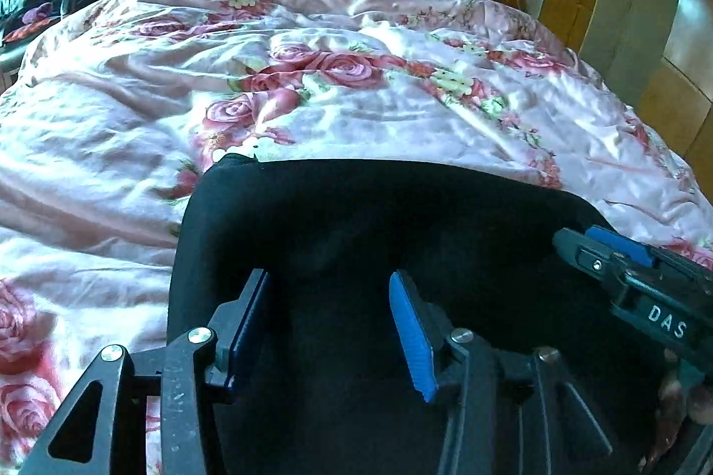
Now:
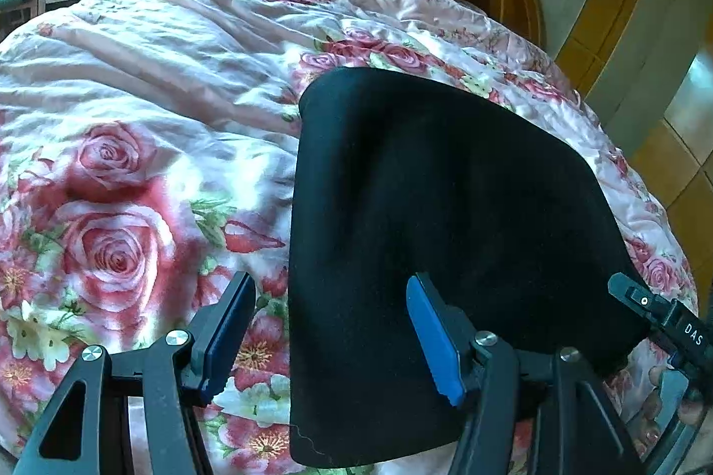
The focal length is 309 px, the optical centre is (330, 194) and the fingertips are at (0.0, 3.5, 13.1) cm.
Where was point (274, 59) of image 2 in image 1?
[175, 125]
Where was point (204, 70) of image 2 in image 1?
[82, 178]
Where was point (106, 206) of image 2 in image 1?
[15, 377]
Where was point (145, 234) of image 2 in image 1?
[47, 409]
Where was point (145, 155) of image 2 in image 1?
[29, 319]
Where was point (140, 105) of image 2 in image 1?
[22, 250]
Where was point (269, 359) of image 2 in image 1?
out of view
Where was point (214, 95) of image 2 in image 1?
[93, 212]
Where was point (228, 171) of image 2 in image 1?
[107, 327]
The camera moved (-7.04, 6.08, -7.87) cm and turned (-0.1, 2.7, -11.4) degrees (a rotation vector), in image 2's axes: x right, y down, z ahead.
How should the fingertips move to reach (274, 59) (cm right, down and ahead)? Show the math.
Same point in image 1: (175, 125)
Lens distortion: too large to triangulate
Depth ≈ 31.3 cm
Right of the camera ≈ -6.1 cm
Down from the camera ≈ -14.9 cm
From the fingertips = (right, down, depth) − fingertips = (-6.1, -14.9, 31.3) − (0.0, 3.5, 13.1) = (-6.1, -18.4, 18.2) cm
Between the fingers? no
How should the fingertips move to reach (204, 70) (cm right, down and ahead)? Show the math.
Same point in image 1: (82, 178)
Lens distortion: too large to triangulate
Depth ≈ 24.1 cm
Right of the camera ≈ -11.2 cm
Down from the camera ≈ -11.0 cm
From the fingertips = (right, down, depth) − fingertips = (-11.2, -11.0, 24.1) − (0.0, 3.5, 13.1) = (-11.2, -14.5, 11.0) cm
Between the fingers? no
